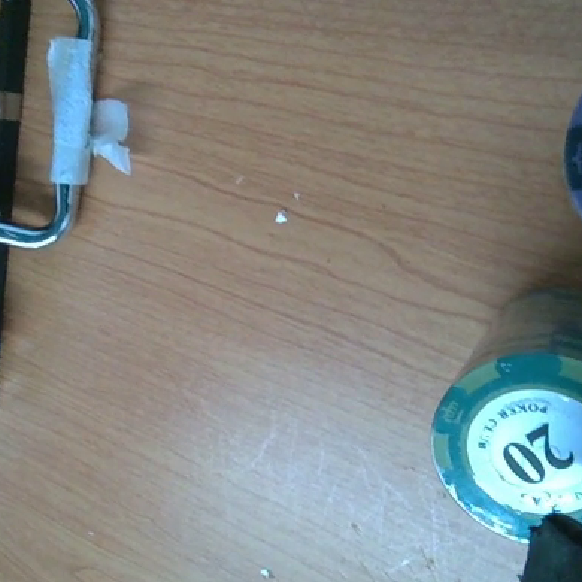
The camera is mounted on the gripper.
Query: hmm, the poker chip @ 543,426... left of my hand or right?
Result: Right.
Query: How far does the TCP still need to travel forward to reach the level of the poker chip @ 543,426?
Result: 21 mm.
